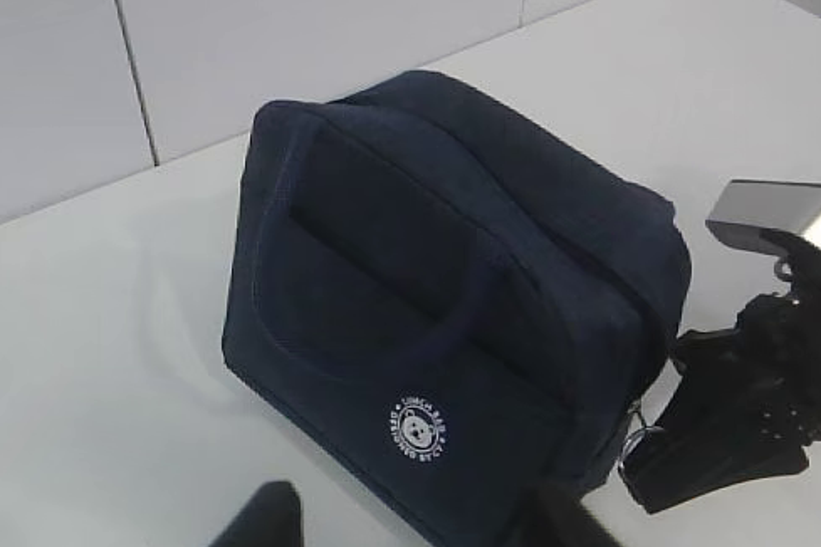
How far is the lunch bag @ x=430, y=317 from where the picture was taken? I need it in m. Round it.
0.39 meters from the camera.

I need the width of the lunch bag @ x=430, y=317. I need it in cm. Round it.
Something like 23 centimeters.

